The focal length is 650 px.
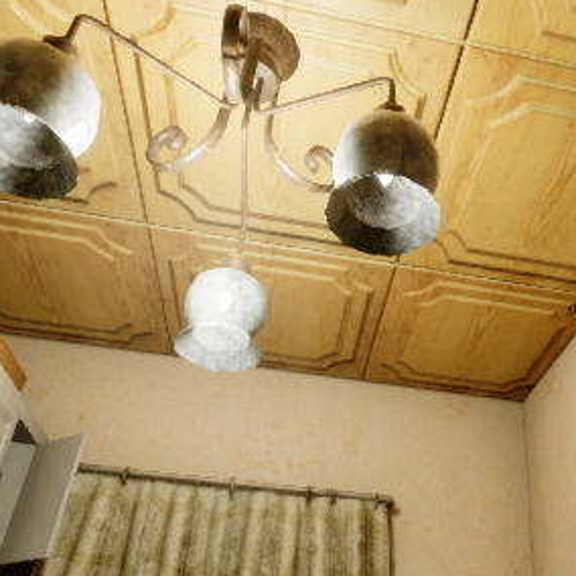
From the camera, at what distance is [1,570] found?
2.35 m

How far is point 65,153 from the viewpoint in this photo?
1207mm

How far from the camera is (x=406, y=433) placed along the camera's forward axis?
9.05 ft

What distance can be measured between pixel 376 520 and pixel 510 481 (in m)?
0.66

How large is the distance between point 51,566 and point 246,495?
687 mm

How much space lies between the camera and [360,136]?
1.16m

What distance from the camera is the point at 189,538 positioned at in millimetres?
2352

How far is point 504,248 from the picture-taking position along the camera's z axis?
2.09 metres

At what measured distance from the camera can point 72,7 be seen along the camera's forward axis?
5.61 ft

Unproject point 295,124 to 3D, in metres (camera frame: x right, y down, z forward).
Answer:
(0.04, -0.43, 1.86)

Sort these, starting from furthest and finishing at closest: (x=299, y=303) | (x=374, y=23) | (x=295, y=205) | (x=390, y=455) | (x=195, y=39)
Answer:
(x=390, y=455) > (x=299, y=303) > (x=295, y=205) > (x=195, y=39) > (x=374, y=23)

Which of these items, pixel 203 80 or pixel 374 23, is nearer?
pixel 374 23

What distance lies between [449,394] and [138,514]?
4.60 feet

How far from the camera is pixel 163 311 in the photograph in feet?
8.78

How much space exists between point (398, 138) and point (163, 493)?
179 cm

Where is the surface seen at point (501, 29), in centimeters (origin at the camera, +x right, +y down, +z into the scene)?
(51, -60, 153)

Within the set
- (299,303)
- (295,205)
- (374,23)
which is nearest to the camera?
(374,23)

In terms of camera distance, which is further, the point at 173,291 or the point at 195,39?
the point at 173,291

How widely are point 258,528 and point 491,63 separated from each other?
5.78 ft

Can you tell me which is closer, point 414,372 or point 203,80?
point 203,80

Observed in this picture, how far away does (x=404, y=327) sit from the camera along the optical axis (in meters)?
2.53

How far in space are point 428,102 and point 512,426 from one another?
1678 mm

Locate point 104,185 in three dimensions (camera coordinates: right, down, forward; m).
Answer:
(-0.53, -0.29, 2.17)
